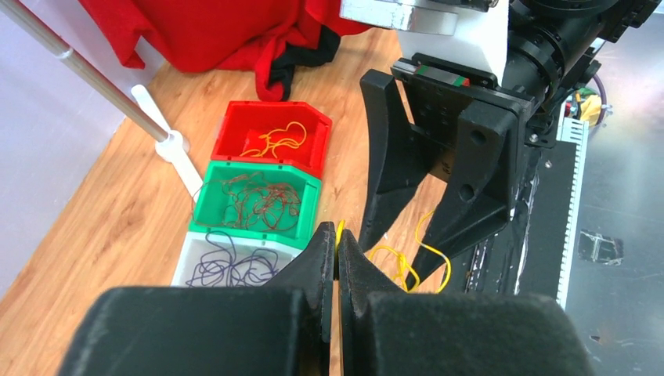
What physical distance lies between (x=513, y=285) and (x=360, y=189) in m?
0.274

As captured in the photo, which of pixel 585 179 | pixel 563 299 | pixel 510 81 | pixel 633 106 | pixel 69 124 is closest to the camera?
pixel 510 81

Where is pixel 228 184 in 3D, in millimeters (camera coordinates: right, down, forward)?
(-184, -12, 567)

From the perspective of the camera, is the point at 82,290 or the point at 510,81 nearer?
the point at 510,81

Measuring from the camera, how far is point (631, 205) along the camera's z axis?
0.508 metres

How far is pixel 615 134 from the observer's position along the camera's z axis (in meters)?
0.556

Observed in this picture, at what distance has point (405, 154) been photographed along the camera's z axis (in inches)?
8.42

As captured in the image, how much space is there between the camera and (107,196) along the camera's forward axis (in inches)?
25.45

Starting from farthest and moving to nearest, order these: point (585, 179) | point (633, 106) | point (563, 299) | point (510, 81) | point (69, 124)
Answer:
point (69, 124) > point (633, 106) > point (585, 179) > point (563, 299) > point (510, 81)

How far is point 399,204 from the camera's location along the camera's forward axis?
0.760 ft

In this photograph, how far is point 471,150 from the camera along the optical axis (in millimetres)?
159

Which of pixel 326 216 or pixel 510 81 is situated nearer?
pixel 510 81

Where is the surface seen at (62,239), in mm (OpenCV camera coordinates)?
(-514, 89, 622)

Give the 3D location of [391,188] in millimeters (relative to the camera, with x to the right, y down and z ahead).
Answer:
(35, -2, 222)

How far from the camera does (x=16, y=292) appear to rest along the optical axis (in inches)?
23.29

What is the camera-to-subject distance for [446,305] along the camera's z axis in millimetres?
34

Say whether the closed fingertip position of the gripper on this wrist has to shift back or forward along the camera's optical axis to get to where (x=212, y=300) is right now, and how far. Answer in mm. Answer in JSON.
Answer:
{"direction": "back", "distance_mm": 115}

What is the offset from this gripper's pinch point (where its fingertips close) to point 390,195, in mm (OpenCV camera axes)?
(35, -16, 73)

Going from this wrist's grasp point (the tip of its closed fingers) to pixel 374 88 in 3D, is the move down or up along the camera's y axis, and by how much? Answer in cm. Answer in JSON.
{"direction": "up", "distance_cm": 7.5}

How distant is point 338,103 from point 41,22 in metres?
0.440

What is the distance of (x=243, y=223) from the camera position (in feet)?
1.899

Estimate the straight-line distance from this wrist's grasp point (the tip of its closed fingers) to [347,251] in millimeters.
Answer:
39

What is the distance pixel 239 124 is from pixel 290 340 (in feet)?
2.032

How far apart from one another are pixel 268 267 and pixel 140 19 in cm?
45.7

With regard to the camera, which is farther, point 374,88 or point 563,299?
point 563,299

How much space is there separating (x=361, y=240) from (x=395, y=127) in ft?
0.256

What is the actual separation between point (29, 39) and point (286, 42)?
0.407m
